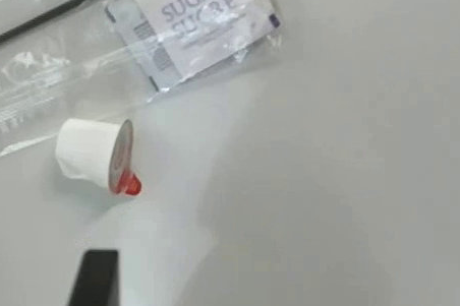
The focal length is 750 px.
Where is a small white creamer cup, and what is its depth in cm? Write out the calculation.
Position in the image: (88, 150)
Edges: (54, 156), (131, 158)
Size in the image = √((131 - 54)² + (158 - 156)²) = 77 px
Real size ≈ 3.5 cm
Depth = focal length · real size / size in the image = 750 · 3.5 / 77 = 34.1 cm
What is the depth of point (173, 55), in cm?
32.8
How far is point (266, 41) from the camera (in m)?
0.325
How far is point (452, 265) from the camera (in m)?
0.374
